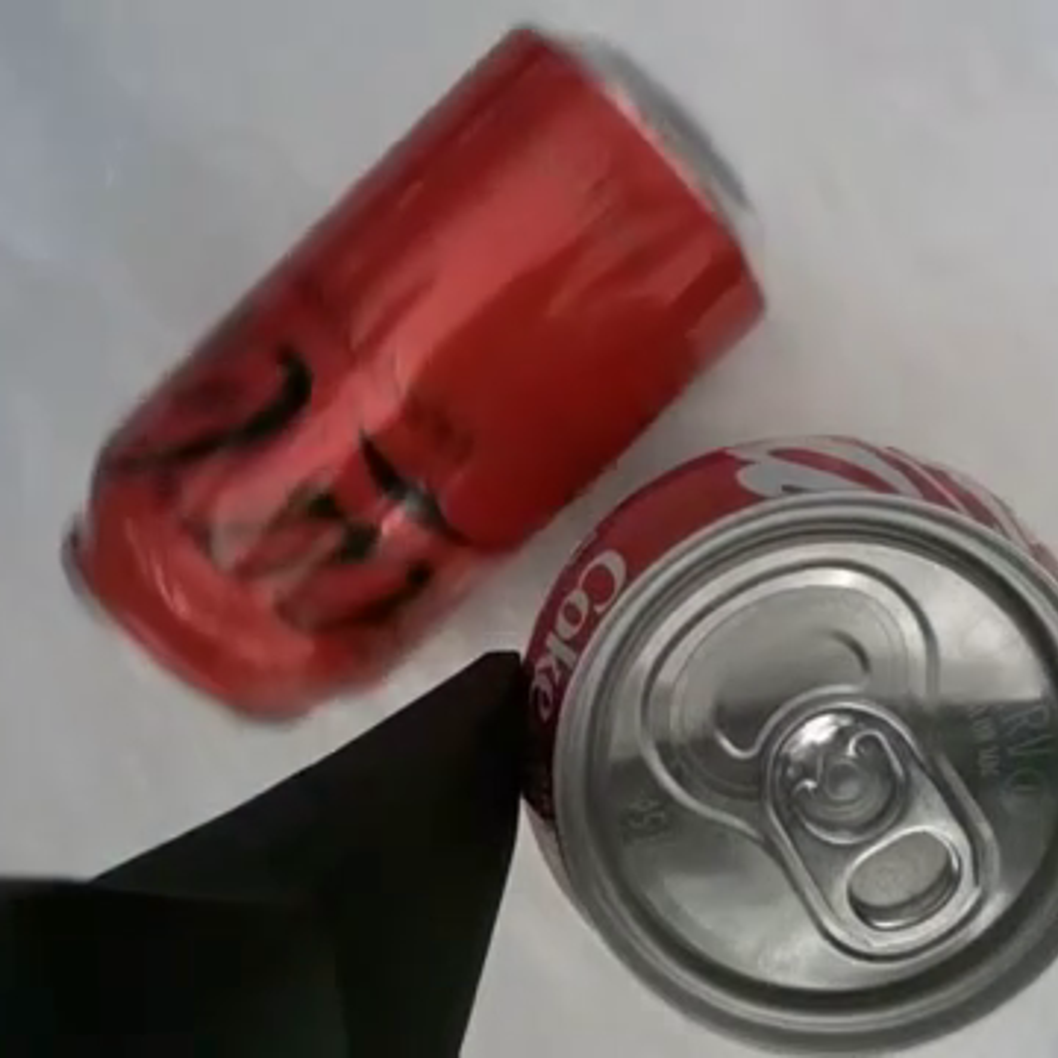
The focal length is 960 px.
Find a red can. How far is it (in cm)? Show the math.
Location: (509, 295)
Edge pixels: (288, 255), (547, 519)
Apparent size = sqrt((547 - 288)^2 + (519 - 255)^2) = 370 px
Real size ≈ 5.7 cm
Depth = focal length * real size / apparent size = 960 * 5.7 / 370 = 14.8 cm
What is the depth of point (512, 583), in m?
0.206
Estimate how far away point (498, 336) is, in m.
0.139
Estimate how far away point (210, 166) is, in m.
0.200
